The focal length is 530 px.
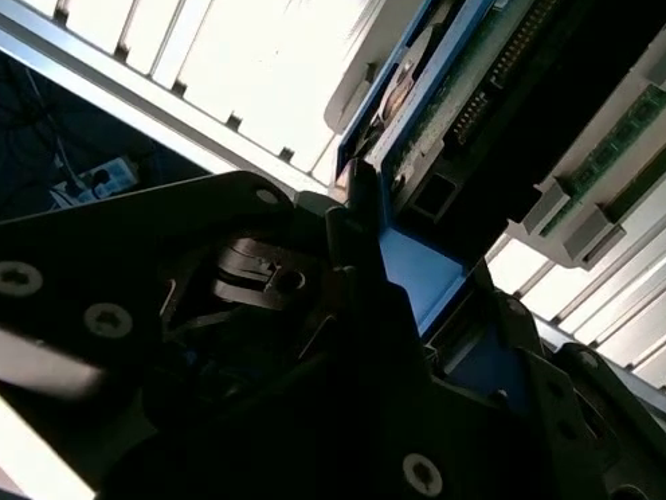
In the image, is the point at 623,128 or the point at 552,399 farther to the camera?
the point at 623,128

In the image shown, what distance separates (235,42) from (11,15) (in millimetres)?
139

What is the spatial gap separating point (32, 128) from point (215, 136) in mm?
1136

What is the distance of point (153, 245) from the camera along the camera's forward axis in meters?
0.088

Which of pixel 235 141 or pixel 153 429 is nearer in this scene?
pixel 153 429

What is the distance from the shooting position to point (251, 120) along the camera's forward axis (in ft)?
1.152

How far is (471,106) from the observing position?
119mm

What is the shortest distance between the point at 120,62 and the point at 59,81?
1.76 inches

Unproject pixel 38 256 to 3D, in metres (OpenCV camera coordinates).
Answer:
(-0.041, 0.001, 0.076)

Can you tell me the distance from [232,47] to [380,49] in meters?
0.091

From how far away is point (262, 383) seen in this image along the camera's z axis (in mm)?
77

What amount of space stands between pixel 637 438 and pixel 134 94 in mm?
344

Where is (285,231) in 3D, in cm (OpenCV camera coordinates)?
(-1.0, -0.4, 11.4)

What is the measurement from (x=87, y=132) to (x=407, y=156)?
130.3 cm

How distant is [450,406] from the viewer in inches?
3.40

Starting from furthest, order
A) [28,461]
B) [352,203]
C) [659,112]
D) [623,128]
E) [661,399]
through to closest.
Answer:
1. [661,399]
2. [623,128]
3. [659,112]
4. [352,203]
5. [28,461]

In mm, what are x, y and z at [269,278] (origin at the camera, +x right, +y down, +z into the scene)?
(-13, 6, 110)

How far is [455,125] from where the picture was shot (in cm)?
12.1

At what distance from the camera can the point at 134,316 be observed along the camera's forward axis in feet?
0.241

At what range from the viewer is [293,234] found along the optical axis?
115mm

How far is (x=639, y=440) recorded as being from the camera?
10.3cm

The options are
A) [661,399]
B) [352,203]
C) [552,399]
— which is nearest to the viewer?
[552,399]

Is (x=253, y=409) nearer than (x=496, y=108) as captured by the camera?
Yes
